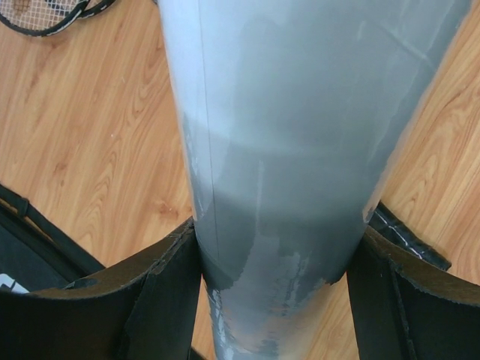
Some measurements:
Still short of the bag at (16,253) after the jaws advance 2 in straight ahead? Yep
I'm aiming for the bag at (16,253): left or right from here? Going by the photo, left.
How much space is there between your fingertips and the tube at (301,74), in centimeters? About 9.5 cm.
